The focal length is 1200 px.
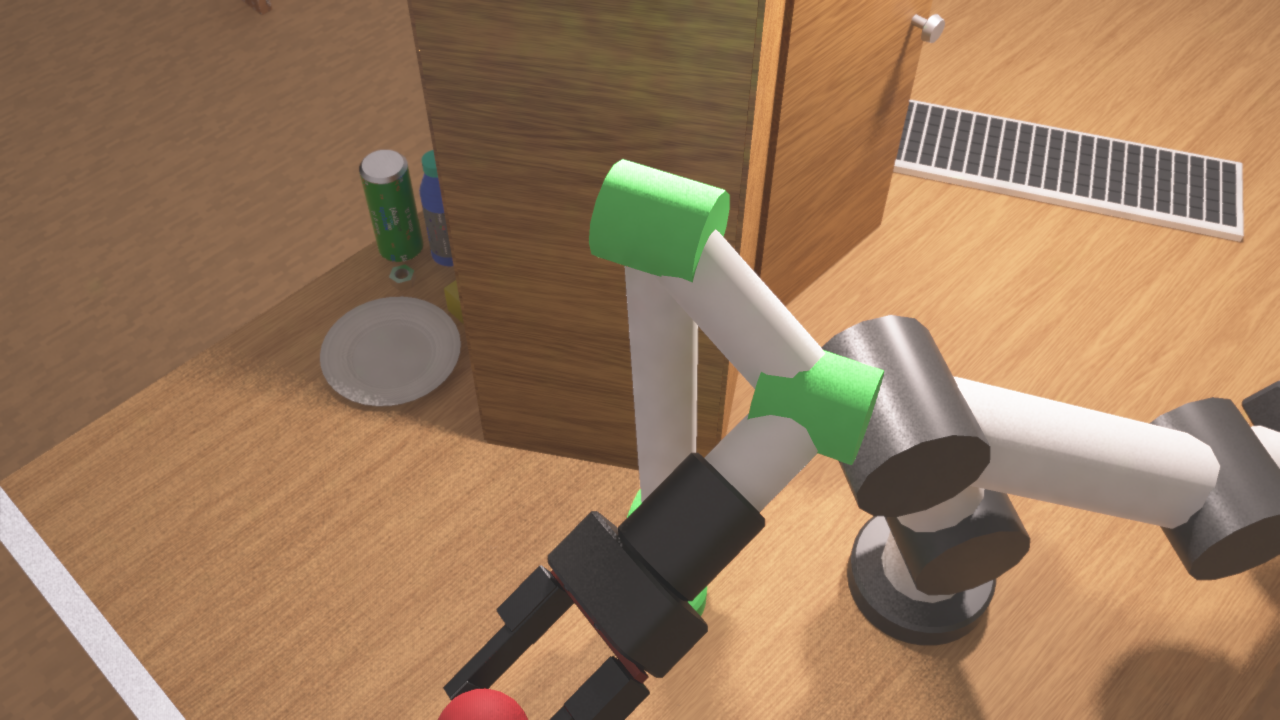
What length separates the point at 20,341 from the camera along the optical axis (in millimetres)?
2528

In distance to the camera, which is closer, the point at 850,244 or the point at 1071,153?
the point at 850,244

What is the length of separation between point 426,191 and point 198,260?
1552mm

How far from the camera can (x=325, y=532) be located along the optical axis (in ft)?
3.871

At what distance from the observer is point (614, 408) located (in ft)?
3.767

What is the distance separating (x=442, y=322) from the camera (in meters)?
1.329

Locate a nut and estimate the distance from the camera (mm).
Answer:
[401,273], 1383 mm

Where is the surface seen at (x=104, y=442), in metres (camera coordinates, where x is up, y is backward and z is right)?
(-0.086, -1.244, -0.556)

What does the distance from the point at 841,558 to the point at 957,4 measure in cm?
92.5

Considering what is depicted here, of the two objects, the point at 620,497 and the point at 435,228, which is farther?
the point at 435,228

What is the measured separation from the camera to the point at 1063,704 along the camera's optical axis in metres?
1.075

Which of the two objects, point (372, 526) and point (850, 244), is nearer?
point (372, 526)

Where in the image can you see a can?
(391,205)

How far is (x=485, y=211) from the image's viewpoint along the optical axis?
3.179 ft

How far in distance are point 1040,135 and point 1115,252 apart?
0.641 ft

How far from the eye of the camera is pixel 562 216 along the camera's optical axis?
95.5 cm

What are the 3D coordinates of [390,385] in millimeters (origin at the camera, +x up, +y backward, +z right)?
(-27, -1286, -268)

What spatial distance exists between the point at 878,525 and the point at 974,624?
0.409 feet

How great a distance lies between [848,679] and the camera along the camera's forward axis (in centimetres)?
108.9
